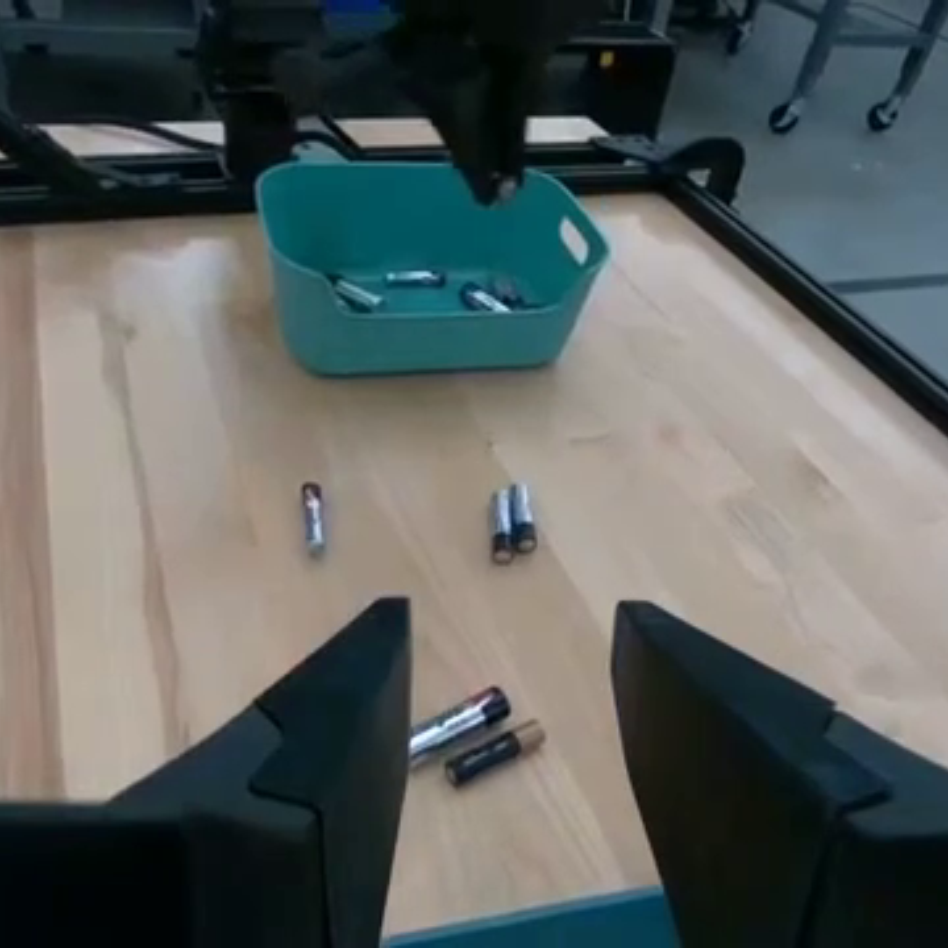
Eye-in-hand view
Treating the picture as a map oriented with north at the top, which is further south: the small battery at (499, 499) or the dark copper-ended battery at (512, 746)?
the dark copper-ended battery
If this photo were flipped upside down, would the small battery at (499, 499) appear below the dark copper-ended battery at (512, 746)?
yes
